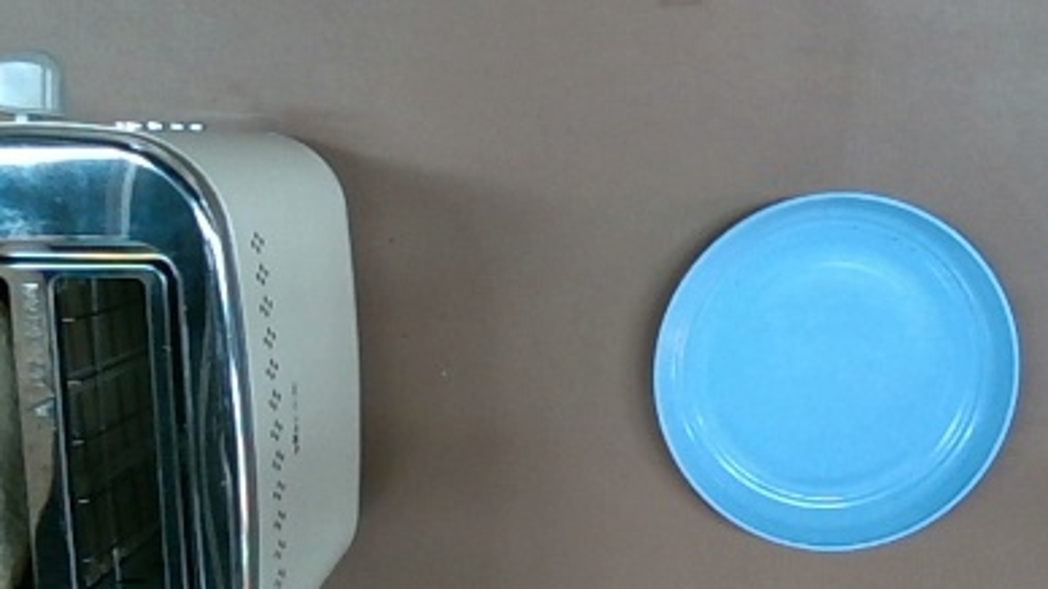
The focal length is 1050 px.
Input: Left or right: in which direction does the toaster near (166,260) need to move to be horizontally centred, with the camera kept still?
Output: Right
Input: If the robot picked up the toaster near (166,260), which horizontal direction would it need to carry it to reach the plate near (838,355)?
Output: Right
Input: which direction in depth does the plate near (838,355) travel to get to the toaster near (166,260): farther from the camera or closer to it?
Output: Closer
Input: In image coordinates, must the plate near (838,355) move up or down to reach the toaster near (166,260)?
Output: Up
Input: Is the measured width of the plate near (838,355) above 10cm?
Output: Yes
